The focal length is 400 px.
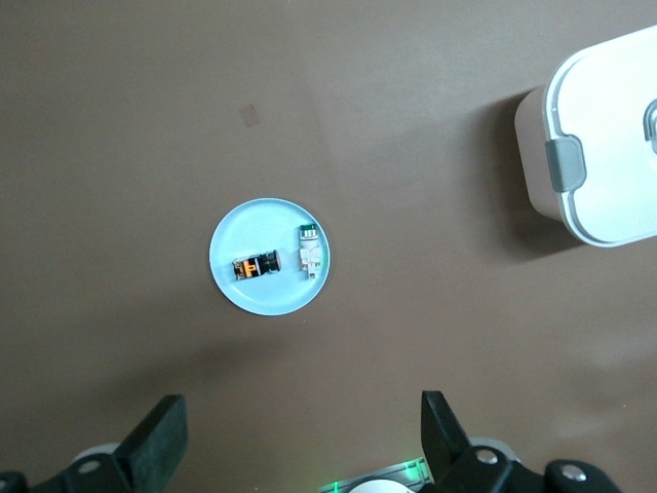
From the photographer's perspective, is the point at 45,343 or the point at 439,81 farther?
the point at 45,343

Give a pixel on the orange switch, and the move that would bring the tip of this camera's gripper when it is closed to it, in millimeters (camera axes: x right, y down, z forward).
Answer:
[256, 267], offset (-107, -36, 450)

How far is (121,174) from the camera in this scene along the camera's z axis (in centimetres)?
59.8

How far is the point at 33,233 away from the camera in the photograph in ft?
1.997

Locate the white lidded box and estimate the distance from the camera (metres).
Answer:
[606,145], 0.463 metres

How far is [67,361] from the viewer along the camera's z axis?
64.9 centimetres

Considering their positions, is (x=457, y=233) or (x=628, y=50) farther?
(x=457, y=233)

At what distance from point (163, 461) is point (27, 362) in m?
0.692

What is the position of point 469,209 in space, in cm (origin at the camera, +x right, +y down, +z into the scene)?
(21.7, -6.6, 62.7)

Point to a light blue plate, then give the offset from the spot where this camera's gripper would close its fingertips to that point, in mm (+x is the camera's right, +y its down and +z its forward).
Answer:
(269, 221), offset (-86, -107, 452)

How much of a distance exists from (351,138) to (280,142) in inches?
4.21

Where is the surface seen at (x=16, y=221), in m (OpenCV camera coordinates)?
(-0.483, -0.045, 0.605)

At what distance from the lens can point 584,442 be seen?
0.710 meters

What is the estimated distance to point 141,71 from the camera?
1.879 feet

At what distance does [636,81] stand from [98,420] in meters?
0.915

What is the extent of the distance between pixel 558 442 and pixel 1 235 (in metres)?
0.993

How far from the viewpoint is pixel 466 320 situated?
2.168ft

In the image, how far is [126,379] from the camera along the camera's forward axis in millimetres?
658

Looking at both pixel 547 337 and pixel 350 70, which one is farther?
pixel 547 337

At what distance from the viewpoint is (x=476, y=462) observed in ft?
0.334
